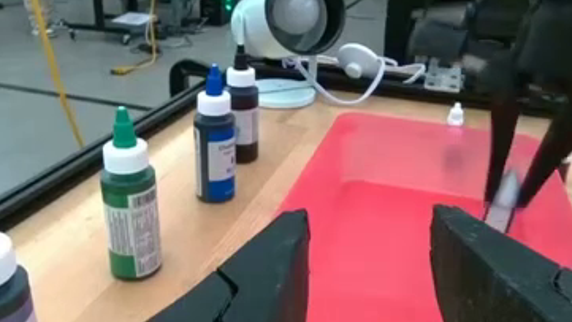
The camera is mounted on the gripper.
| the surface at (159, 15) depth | 375.9 centimeters |
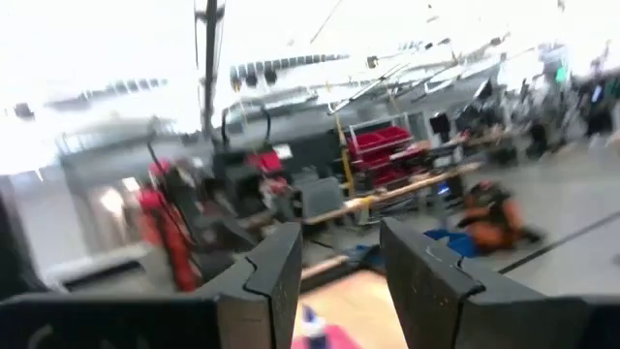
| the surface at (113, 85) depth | 395.4 centimeters |
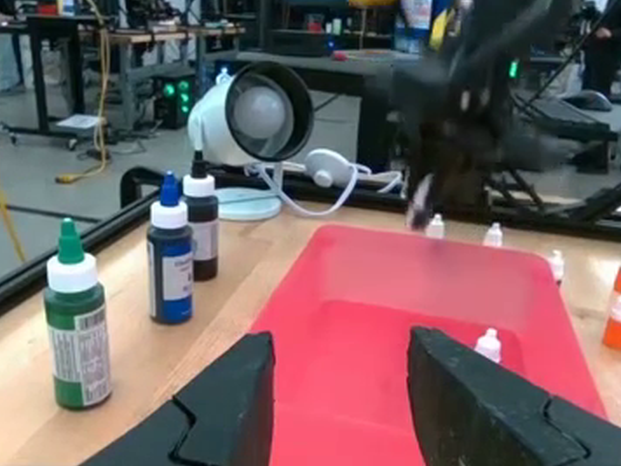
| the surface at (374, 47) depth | 130.1 centimeters |
